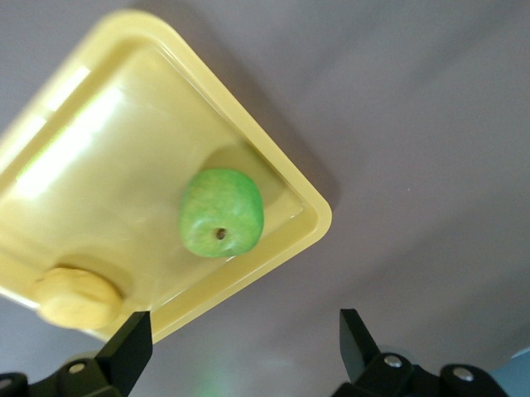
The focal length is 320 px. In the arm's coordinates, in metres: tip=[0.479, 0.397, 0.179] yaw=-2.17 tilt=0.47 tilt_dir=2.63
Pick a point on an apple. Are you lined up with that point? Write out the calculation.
Apple: pixel (221, 206)
Going straight down, the gripper lands at: (244, 161)
Offset right in the image ≈ -0.020 m
Offset up in the image ≈ -0.011 m
Image right, in the arm's axes = (cos(yaw), sin(yaw)) = (cos(-2.17), sin(-2.17)) = (-0.564, -0.826)
Image up, in the arm's axes = (-sin(yaw), cos(yaw)) = (0.826, -0.564)
Move = offset right · image right + offset up · image up = -0.020 · (-0.564, -0.826) + (-0.011) · (0.826, -0.564) = (0.002, 0.023) m
New position = tip + move = (0.479, 0.397) + (0.002, 0.023) = (0.481, 0.420) m
Distance to move = √(0.002² + 0.023²) = 0.023 m
Lined up (within 0.02 m)? 0.023 ≥ 0.02, so no
